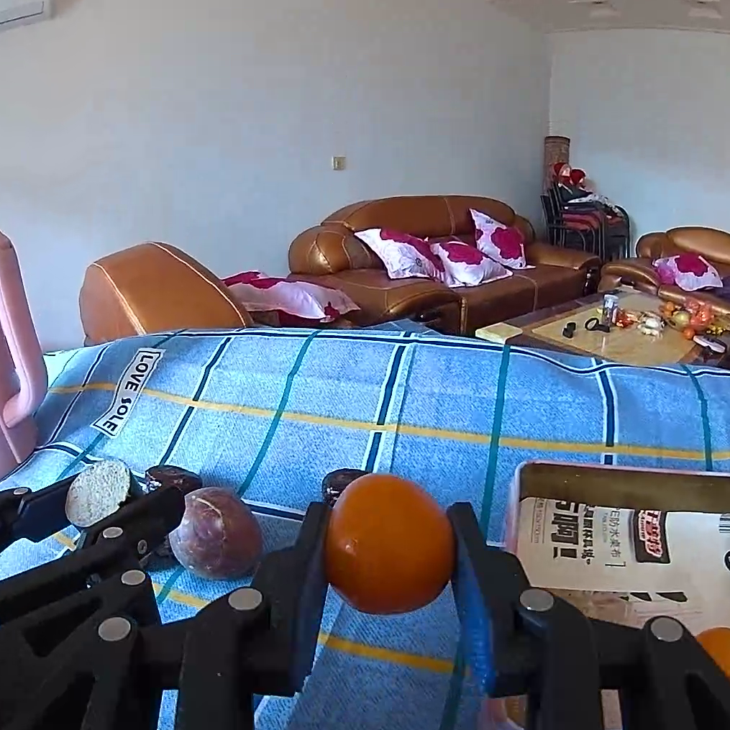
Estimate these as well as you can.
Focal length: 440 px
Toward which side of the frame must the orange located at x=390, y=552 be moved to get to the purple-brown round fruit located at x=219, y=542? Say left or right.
left
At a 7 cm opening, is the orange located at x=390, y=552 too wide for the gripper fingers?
No.
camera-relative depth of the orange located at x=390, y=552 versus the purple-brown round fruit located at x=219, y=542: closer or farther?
closer
